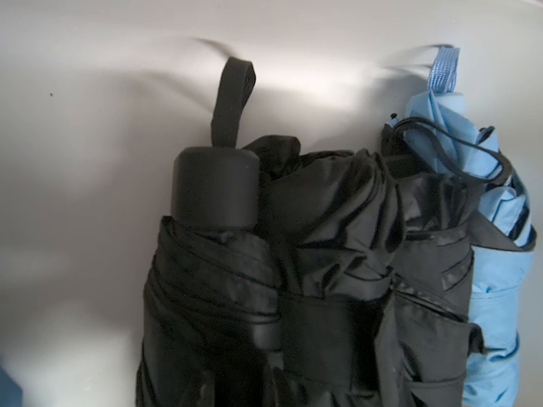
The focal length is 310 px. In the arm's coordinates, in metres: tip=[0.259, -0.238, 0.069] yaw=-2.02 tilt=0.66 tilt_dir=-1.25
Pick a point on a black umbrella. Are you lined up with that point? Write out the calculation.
Black umbrella: pixel (213, 247)
Spot straight below the gripper: (239, 380)
Gap right in the picture ~ -0.008 m
Gap up in the picture ~ 0.039 m
Picture right, in the arm's axes = (cos(yaw), sin(yaw)) = (cos(-2.02), sin(-2.02)) = (-0.434, -0.901)
Picture up, in the arm's axes = (-sin(yaw), cos(yaw)) = (0.901, -0.434)
Move = gap right * picture right + gap up * picture up = -0.008 * (-0.434, -0.901) + 0.039 * (0.901, -0.434) = (0.039, -0.010) m
Target = tip + move = (0.259, -0.238) + (0.039, -0.010) = (0.298, -0.248) m
Distance to move = sqrt(0.039**2 + (-0.010)**2) = 0.040 m
Lined up (within 0.02 m)? 0.040 >= 0.02, so no
